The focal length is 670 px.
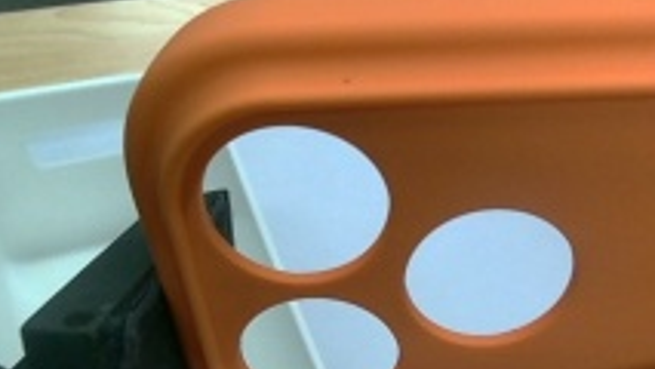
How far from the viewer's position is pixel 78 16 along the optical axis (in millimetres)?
452

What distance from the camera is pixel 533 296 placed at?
35.8 cm

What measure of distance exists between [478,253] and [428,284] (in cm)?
3.7

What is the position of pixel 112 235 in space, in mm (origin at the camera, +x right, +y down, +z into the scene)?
(-101, 25, 335)

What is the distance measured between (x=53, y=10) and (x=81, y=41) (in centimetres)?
3.0

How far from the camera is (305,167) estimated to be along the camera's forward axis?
1.266 ft

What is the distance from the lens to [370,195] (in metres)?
0.381

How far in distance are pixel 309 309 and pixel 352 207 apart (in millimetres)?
67

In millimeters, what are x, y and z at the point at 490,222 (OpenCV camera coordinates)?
(96, 23, 382)

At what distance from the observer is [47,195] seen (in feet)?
1.005

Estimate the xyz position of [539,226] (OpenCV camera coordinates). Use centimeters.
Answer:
(12.7, 2.5, 38.6)

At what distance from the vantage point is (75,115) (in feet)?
0.916

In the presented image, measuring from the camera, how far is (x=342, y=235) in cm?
36.4

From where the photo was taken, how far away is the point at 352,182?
15.12 inches

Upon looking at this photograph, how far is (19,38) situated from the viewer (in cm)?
43.4

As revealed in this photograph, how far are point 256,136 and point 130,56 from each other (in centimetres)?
10.7
